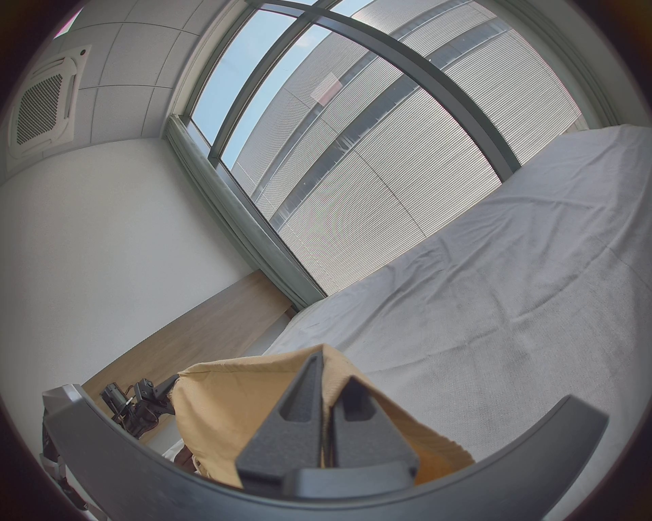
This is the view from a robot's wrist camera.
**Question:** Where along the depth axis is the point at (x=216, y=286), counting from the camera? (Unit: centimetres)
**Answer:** Measured from the camera, the point at (x=216, y=286) is 110.3 centimetres away.

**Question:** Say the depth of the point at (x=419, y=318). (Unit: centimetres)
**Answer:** In this image, the depth of the point at (x=419, y=318) is roughly 34.2 centimetres.

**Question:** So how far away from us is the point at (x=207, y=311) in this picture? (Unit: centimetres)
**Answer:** From the viewpoint of this photo, the point at (x=207, y=311) is 92.2 centimetres away.

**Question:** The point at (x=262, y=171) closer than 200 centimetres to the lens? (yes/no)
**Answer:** yes

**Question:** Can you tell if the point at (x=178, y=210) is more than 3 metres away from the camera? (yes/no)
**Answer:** no

